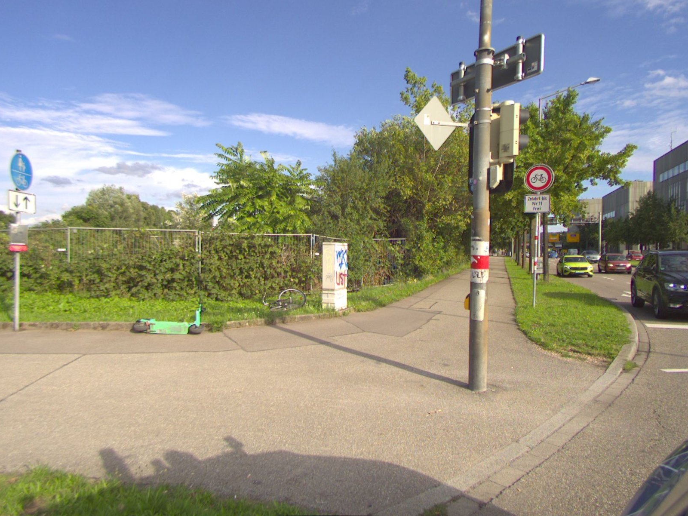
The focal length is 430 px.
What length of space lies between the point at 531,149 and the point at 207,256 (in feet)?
48.6

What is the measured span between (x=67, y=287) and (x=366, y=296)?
798cm

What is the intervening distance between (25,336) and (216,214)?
8.33 m

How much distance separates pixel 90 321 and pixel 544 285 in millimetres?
16099

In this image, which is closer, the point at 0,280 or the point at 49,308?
the point at 49,308

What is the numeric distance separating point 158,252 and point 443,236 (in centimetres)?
1871

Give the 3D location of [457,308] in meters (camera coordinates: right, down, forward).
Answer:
(2.78, 1.19, 10.57)

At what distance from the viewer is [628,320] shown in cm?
889

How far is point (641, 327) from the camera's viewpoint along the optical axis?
8.60m

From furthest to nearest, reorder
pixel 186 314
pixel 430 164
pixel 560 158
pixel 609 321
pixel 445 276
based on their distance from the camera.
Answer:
pixel 445 276, pixel 560 158, pixel 430 164, pixel 609 321, pixel 186 314

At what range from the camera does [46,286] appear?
10689 millimetres

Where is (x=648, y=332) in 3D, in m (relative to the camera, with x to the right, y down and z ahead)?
(5.99, 1.40, 8.62)

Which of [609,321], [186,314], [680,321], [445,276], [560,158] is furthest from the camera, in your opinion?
[445,276]

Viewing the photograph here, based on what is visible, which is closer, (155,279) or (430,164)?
(155,279)

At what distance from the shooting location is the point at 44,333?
6.68 metres

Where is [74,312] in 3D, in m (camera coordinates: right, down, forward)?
(-5.54, 1.08, 8.60)

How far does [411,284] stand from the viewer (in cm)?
1557

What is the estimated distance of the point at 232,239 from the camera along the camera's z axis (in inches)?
478

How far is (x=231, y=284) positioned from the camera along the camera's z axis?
37.8 feet

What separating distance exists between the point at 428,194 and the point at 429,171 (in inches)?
42.2

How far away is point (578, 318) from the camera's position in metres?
9.00

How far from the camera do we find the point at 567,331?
7.86 m
